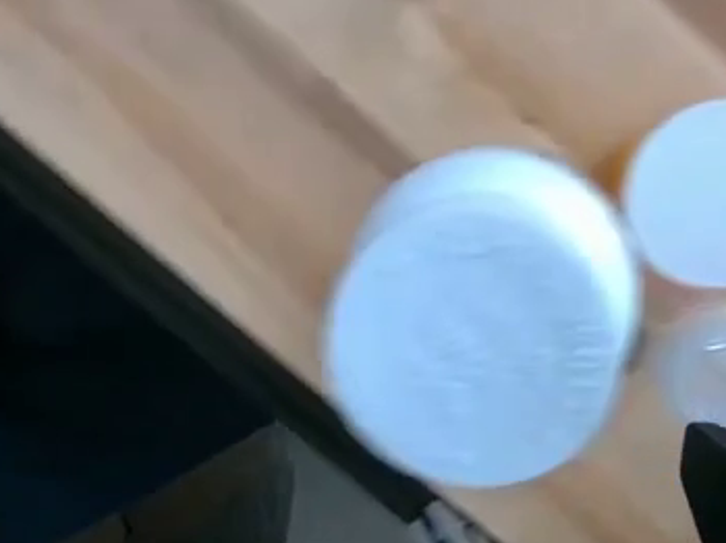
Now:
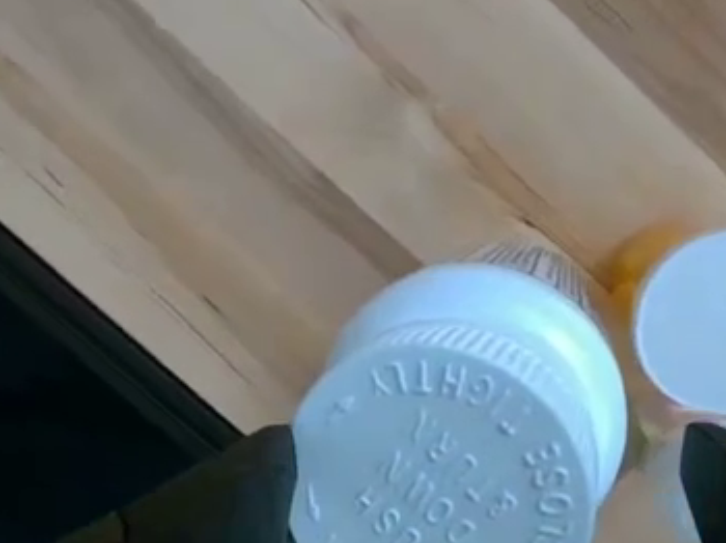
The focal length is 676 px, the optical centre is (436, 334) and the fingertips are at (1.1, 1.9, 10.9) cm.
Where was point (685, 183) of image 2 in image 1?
[685, 73]
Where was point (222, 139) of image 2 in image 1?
[230, 47]
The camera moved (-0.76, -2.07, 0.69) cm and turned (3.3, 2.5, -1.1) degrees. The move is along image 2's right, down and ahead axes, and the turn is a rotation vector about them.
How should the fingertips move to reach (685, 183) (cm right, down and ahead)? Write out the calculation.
Match in image 1: (685, 73)
Lens distortion: small
Corrected for the turn = (685, 73) rotated by (-3.3, -2.5, 1.1) degrees = (652, 125)
Disparity in y = 125 - 183 = -58 px
Pixels from centre = 125 - 334 = -209 px
Depth = (focal length * move down - pixels from centre * move ahead) / disparity = (676 * (-2.07) - (-209) * 0.69) / (-58) = (-1399.32 - (-144.21)) / (-58) = -1255.11 / (-58) = 21.6 cm
Right of the camera = (x - centre x) * depth / focal length = (685 - 436) * 21.6 / 676 = 8.0 cm
Down from the camera = (y - centre y) * depth / focal length = (183 - 334) * 21.6 / 676 = -4.8 cm
From the fingertips = (right, down, depth) - fingertips = (8.0, -4.8, 21.6) - (1.1, 1.9, 10.9) = (6.9, -6.7, 10.7) cm
Between the fingers? no
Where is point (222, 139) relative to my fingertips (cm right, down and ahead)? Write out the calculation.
Match in image 1: (230, 47)
Lens distortion: small
Corrected for the turn = (230, 47) rotated by (-3.3, -2.5, 1.1) degrees = (208, 84)
Disparity in y = 84 - 139 = -55 px
Pixels from centre = 84 - 334 = -250 px
Depth = (focal length * move down - pixels from centre * move ahead) / disparity = (676 * (-2.07) - (-250) * 0.69) / (-55) = (-1399.32 - (-172.5)) / (-55) = -1226.82 / (-55) = 22.3 cm
Right of the camera = (x - centre x) * depth / focal length = (222 - 436) * 22.3 / 676 = -7.1 cm
Down from the camera = (y - centre y) * depth / focal length = (139 - 334) * 22.3 / 676 = -6.4 cm
From the fingertips = (right, down, depth) - fingertips = (-7.1, -6.4, 22.3) - (1.1, 1.9, 10.9) = (-8.2, -8.3, 11.4) cm
Between the fingers? no
